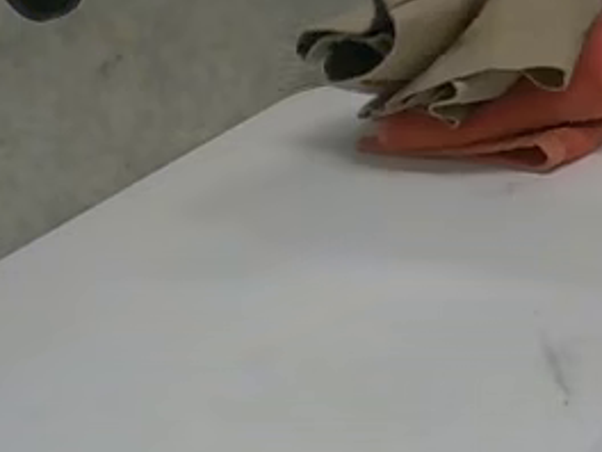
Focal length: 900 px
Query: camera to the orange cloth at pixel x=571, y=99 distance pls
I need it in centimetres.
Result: ~57cm
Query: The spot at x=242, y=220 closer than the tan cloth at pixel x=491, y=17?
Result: no
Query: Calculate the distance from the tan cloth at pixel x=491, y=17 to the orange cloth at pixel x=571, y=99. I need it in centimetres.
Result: ~8cm
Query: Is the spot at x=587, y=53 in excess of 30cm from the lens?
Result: yes
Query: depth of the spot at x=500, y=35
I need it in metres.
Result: ~0.57m
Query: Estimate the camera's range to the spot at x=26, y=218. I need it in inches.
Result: ~30in
